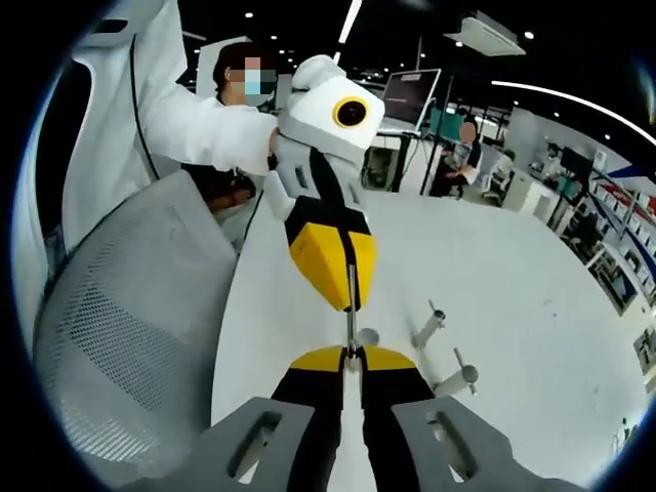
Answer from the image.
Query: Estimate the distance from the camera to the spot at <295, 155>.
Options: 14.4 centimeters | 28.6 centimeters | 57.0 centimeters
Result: 14.4 centimeters
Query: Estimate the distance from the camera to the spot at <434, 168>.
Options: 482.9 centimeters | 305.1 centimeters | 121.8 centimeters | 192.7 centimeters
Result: 192.7 centimeters
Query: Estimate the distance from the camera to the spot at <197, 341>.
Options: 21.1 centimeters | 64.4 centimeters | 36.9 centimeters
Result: 21.1 centimeters
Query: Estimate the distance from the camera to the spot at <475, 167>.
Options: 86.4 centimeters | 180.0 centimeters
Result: 180.0 centimeters
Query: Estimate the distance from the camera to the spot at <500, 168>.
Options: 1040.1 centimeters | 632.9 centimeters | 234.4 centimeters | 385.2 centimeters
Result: 234.4 centimeters
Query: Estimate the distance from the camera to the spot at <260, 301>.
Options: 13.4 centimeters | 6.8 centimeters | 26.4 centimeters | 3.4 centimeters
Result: 26.4 centimeters
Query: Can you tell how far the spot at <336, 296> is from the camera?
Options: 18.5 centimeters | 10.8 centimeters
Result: 10.8 centimeters
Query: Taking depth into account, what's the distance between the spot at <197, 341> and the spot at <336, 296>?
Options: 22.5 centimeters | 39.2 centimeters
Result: 22.5 centimeters
